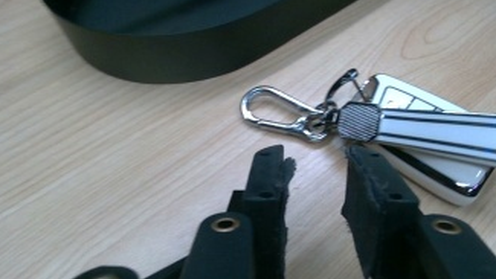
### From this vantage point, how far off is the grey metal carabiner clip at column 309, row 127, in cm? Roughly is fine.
Maybe 16 cm.

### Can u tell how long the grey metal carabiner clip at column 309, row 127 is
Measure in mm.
Maybe 45 mm.

